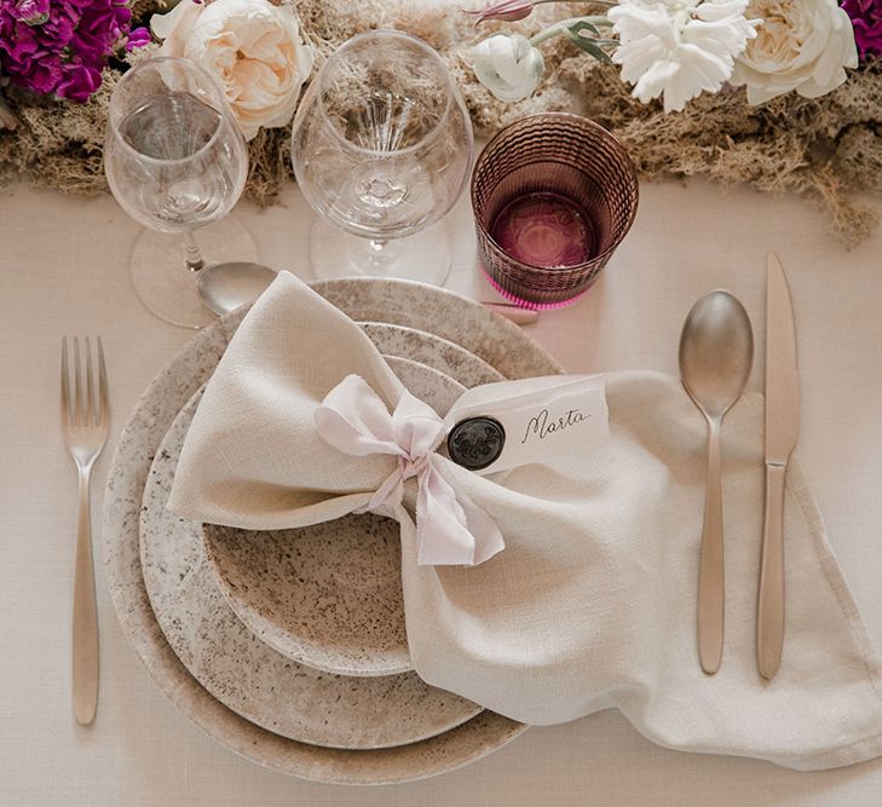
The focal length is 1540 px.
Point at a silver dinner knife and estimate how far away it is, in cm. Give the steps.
Pixel: (774, 463)
Edges: (767, 678), (778, 260)
Apparent span = √((778 - 767)² + (678 - 260)²) = 418 px
Real span ≈ 22.0 cm
Depth = focal length × real span / apparent span = 1540 × 22.0 / 418 = 81.1 cm
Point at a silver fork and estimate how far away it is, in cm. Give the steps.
Pixel: (84, 453)
Edges: (84, 725), (87, 336)
Apparent span = √((87 - 84)² + (725 - 336)²) = 389 px
Real span ≈ 20.3 cm
Depth = focal length × real span / apparent span = 1540 × 20.3 / 389 = 80.4 cm
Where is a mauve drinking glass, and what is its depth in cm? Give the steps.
Pixel: (552, 207)
Edges: (525, 306), (574, 115)
Apparent span = √((574 - 525)² + (306 - 115)²) = 197 px
Real span ≈ 10.7 cm
Depth = focal length × real span / apparent span = 1540 × 10.7 / 197 = 83.6 cm
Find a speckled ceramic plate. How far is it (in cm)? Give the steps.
Pixel: (127, 558)
Edges: (254, 761), (341, 282)
Apparent span = √((341 - 254)² + (761 - 282)²) = 487 px
Real span ≈ 24.2 cm
Depth = focal length × real span / apparent span = 1540 × 24.2 / 487 = 76.5 cm
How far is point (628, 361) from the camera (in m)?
0.851
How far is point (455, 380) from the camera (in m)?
0.771
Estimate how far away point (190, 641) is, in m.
0.749
